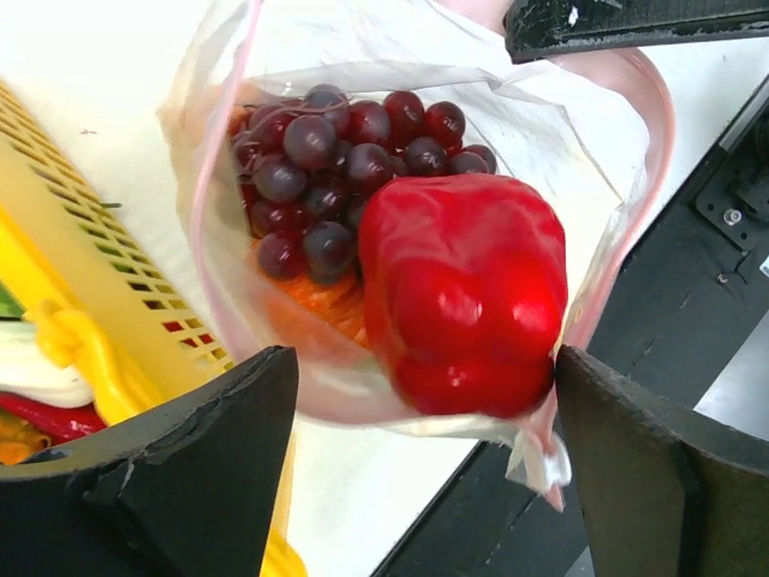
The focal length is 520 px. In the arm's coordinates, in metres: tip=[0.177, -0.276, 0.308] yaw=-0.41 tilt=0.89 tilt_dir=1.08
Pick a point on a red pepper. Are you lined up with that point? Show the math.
Red pepper: pixel (460, 233)
Spot straight below the gripper: (427, 367)
Offset right in the picture ≈ 0.009 m
Offset up in the picture ≈ 0.038 m
Picture right, in the arm's axes = (cos(yaw), sin(yaw)) = (cos(-0.41), sin(-0.41)) = (0.917, -0.399)
Picture up, in the arm's axes = (-sin(yaw), cos(yaw)) = (0.399, 0.917)
Move = offset right * picture right + offset up * picture up = 0.009 * (0.917, -0.399) + 0.038 * (0.399, 0.917) = (0.023, 0.031) m
Goal = tip + move = (0.177, -0.276) + (0.023, 0.031) = (0.200, -0.245) m
Distance to move = sqrt(0.023^2 + 0.031^2) = 0.039 m
Lined up (within 0.02 m)? 0.039 >= 0.02, so no
